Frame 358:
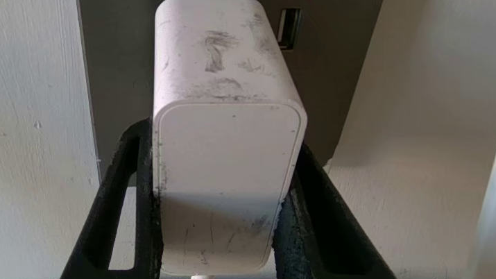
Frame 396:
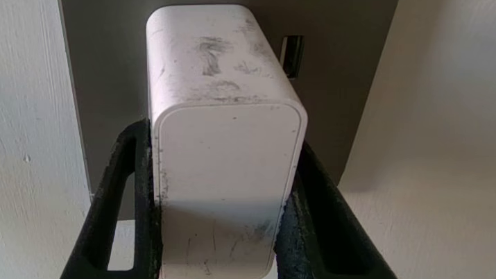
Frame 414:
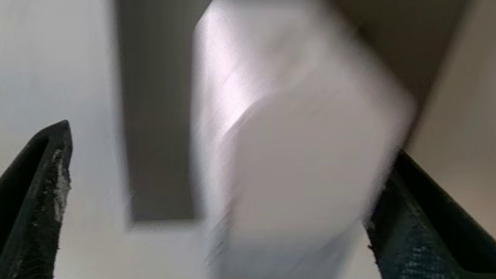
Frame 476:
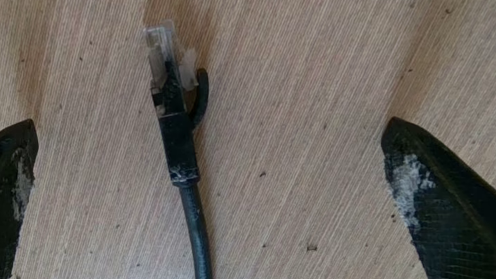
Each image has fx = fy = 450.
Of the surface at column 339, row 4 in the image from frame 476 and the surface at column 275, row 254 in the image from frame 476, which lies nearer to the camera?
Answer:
The surface at column 339, row 4 in the image from frame 476, I think.
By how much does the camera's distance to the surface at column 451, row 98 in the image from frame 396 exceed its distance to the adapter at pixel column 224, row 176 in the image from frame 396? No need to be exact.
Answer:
The gap is 0.07 m.
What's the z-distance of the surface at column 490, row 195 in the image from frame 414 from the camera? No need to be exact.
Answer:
It's roughly 0.19 m from the lens.
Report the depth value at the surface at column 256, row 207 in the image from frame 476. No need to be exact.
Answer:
Estimated at 0.13 m.
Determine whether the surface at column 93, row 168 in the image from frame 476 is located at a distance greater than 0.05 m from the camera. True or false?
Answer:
true
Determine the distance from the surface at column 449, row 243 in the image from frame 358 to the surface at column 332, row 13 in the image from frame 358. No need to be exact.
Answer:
My estimate is 0.14 m.
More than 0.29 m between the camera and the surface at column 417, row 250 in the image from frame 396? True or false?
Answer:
false
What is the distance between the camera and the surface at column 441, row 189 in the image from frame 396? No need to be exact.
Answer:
Approximately 0.19 m.
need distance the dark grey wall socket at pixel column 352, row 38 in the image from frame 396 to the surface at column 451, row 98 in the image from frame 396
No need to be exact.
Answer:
About 0.05 m, straight-line.
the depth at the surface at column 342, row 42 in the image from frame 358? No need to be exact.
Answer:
0.15 m from the camera.
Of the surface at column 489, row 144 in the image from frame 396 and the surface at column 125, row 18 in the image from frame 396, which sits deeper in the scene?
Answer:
The surface at column 489, row 144 in the image from frame 396 is more distant.
